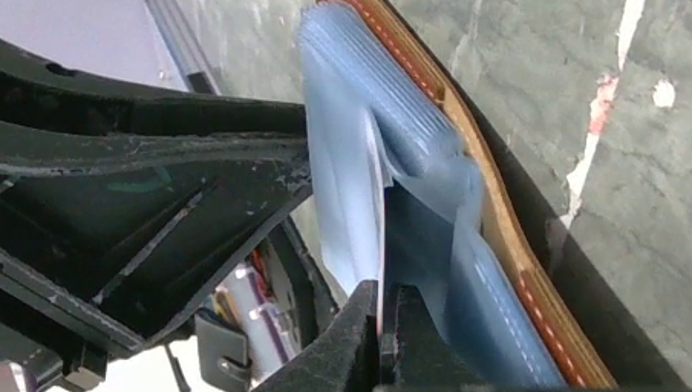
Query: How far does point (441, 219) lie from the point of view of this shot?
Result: 14cm
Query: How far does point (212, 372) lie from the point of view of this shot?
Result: 81cm
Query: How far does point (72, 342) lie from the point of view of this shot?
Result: 20cm
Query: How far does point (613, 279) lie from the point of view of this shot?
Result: 10cm
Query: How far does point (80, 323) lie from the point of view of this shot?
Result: 20cm
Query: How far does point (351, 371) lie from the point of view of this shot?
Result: 9cm
